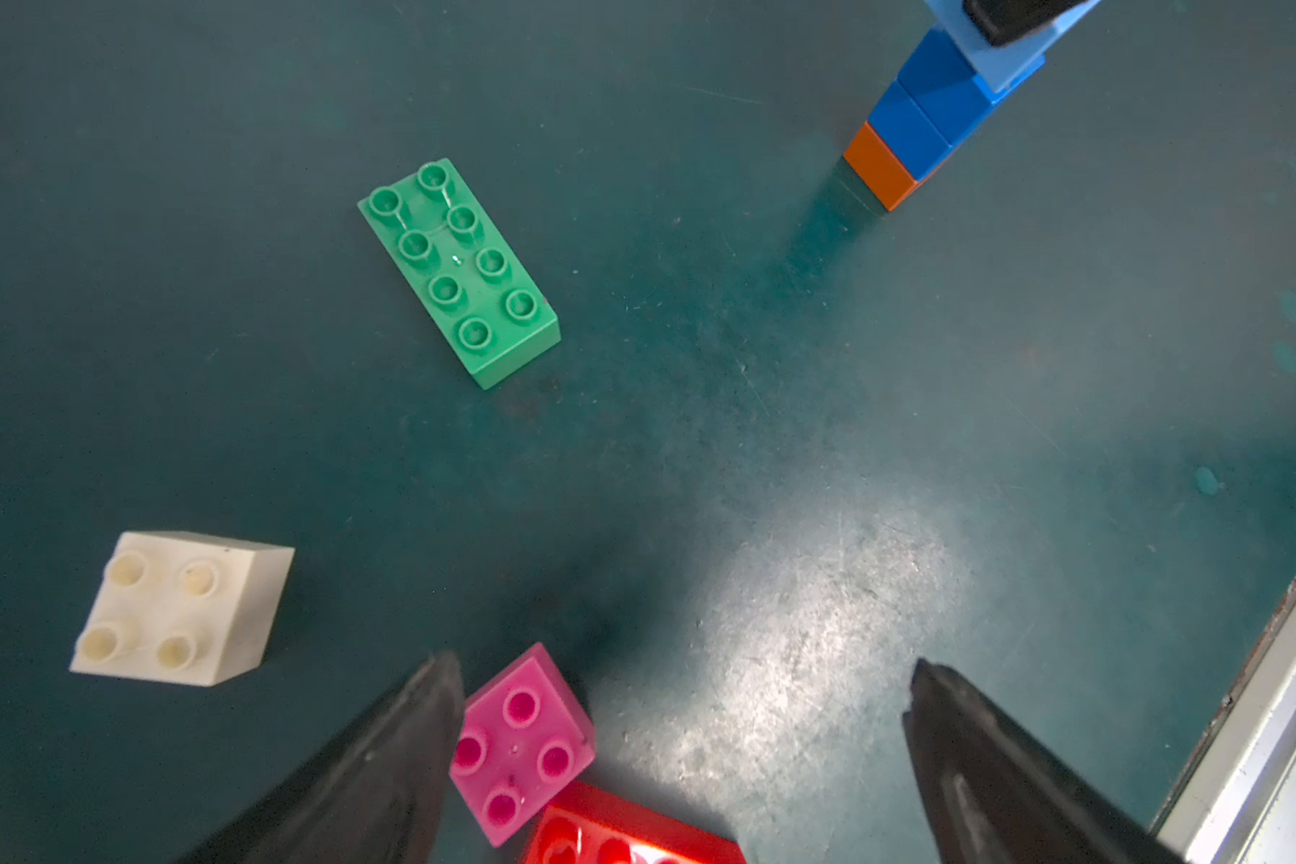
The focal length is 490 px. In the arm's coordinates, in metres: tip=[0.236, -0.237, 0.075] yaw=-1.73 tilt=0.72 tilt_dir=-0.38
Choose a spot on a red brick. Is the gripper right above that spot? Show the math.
Red brick: at (631, 832)
Going straight down, the gripper lands at: (650, 636)
Error right in the picture ≈ -0.006 m
Error up in the picture ≈ -0.045 m
Picture right, in the arm's axes = (cos(yaw), sin(yaw)) = (cos(-1.73), sin(-1.73)) = (-0.159, -0.987)
Picture up, in the arm's axes = (-sin(yaw), cos(yaw)) = (0.987, -0.159)
Move = error right * picture right + error up * picture up = -0.006 * (-0.159, -0.987) + (-0.045) * (0.987, -0.159) = (-0.043, 0.013) m
Goal = tip + move = (0.236, -0.237) + (-0.043, 0.013) = (0.193, -0.224) m
Length of the move = sqrt((-0.043)^2 + 0.013^2) = 0.045 m
Lined up (within 0.02 m)? 0.045 >= 0.02, so no
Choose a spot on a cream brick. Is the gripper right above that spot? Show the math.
Cream brick: at (179, 606)
Going straight down, the gripper lands at: (650, 636)
Error right in the picture ≈ -0.120 m
Error up in the picture ≈ 0.013 m
Picture right, in the arm's axes = (cos(yaw), sin(yaw)) = (cos(-1.73), sin(-1.73)) = (-0.159, -0.987)
Picture up, in the arm's axes = (-sin(yaw), cos(yaw)) = (0.987, -0.159)
Move = error right * picture right + error up * picture up = -0.120 * (-0.159, -0.987) + 0.013 * (0.987, -0.159) = (0.032, 0.116) m
Goal = tip + move = (0.236, -0.237) + (0.032, 0.116) = (0.268, -0.121) m
Length of the move = sqrt(0.032^2 + 0.116^2) = 0.120 m
Lined up (within 0.02 m)? 0.120 >= 0.02, so no
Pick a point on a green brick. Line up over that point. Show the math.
Green brick: at (459, 272)
Going straight down, the gripper lands at: (650, 636)
Error right in the picture ≈ -0.063 m
Error up in the picture ≈ 0.104 m
Picture right, in the arm's axes = (cos(yaw), sin(yaw)) = (cos(-1.73), sin(-1.73)) = (-0.159, -0.987)
Picture up, in the arm's axes = (-sin(yaw), cos(yaw)) = (0.987, -0.159)
Move = error right * picture right + error up * picture up = -0.063 * (-0.159, -0.987) + 0.104 * (0.987, -0.159) = (0.113, 0.046) m
Goal = tip + move = (0.236, -0.237) + (0.113, 0.046) = (0.349, -0.191) m
Length of the move = sqrt(0.113^2 + 0.046^2) = 0.122 m
Lined up before the move (within 0.02 m)? 0.122 >= 0.02, so no
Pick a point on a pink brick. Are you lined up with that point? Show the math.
Pink brick: at (523, 743)
Going straight down, the gripper lands at: (650, 636)
Error right in the picture ≈ -0.035 m
Error up in the picture ≈ -0.021 m
Picture right, in the arm's axes = (cos(yaw), sin(yaw)) = (cos(-1.73), sin(-1.73)) = (-0.159, -0.987)
Picture up, in the arm's axes = (-sin(yaw), cos(yaw)) = (0.987, -0.159)
Move = error right * picture right + error up * picture up = -0.035 * (-0.159, -0.987) + (-0.021) * (0.987, -0.159) = (-0.015, 0.038) m
Goal = tip + move = (0.236, -0.237) + (-0.015, 0.038) = (0.221, -0.199) m
Length of the move = sqrt((-0.015)^2 + 0.038^2) = 0.041 m
Lined up (within 0.02 m)? 0.041 >= 0.02, so no
